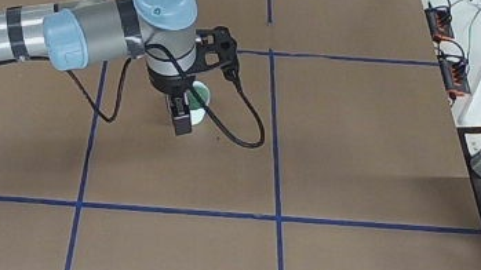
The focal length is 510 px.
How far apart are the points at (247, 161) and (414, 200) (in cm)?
34.1
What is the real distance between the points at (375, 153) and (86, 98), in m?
0.646
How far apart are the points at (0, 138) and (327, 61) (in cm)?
77.3
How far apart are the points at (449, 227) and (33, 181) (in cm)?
83.3
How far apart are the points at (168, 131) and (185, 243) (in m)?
0.241
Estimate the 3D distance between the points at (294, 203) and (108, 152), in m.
0.399
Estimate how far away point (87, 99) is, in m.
1.160
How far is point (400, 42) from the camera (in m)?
1.259
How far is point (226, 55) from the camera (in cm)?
74.8
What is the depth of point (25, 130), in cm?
111.8
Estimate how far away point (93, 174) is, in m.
1.059
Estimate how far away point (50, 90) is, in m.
1.179
